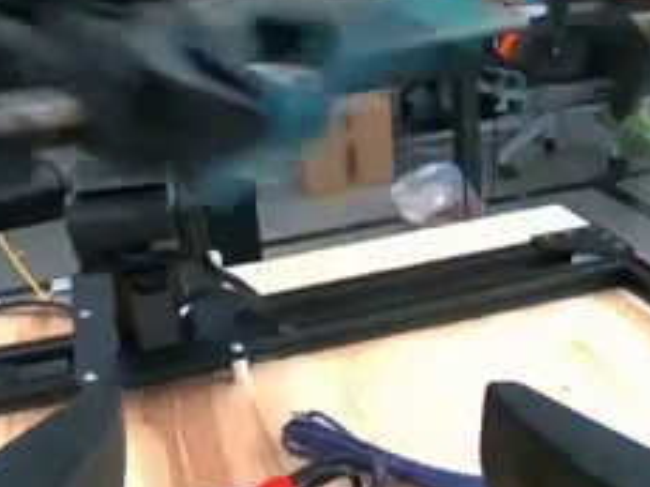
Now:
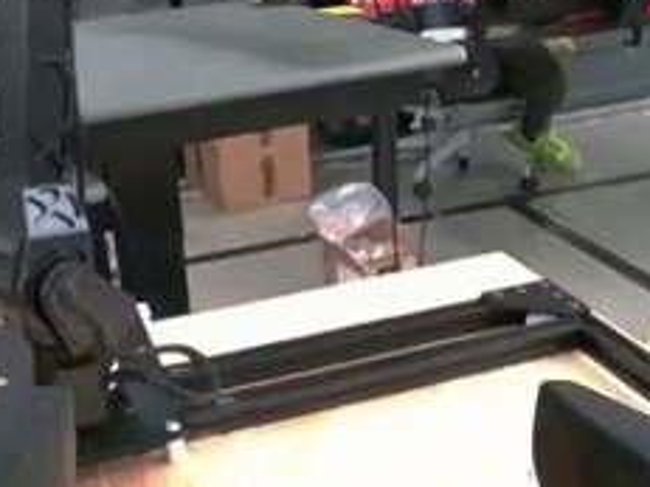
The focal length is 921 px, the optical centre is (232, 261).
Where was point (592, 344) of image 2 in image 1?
[634, 281]
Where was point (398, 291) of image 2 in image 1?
[454, 238]
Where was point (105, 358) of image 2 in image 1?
[177, 286]
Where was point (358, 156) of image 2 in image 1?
[441, 140]
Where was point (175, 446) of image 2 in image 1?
[239, 365]
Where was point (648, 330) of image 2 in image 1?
out of view
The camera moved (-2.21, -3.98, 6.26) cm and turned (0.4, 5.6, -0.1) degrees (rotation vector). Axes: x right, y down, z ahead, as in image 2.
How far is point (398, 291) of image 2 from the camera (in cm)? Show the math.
Same point in image 1: (454, 238)
Lens distortion: small
Corrected for the turn = (454, 238) rotated by (-0.4, -5.6, 0.1) degrees = (361, 245)
Shift in y = 245 - 291 = -46 px
Pixels from centre = 245 - 261 = -16 px
Depth = (focal length × move down - pixels from centre × move ahead) / shift = (921 × (-3.98) - (-16) × 6.26) / (-46) = (-3665.58 - (-100.16)) / (-46) = -3565.42 / (-46) = 77.5 cm
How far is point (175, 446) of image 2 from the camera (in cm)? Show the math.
Same point in image 1: (239, 365)
Lens distortion: small
Corrected for the turn = (239, 365) rotated by (-0.4, -5.6, 0.1) degrees = (149, 372)
Shift in y = 372 - 446 = -74 px
Pixels from centre = 372 - 261 = 111 px
Depth = (focal length × move down - pixels from centre × move ahead) / shift = (921 × (-3.98) - 111 × 6.26) / (-74) = (-3665.58 - 694.86) / (-74) = -4360.44 / (-74) = 58.9 cm
